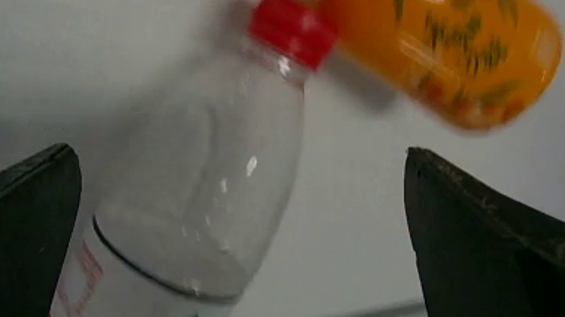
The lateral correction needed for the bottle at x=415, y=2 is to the right.
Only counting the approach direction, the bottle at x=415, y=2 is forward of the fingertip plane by 7 cm.
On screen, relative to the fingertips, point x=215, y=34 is higher.
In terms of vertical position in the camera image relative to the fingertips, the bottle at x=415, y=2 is further up.
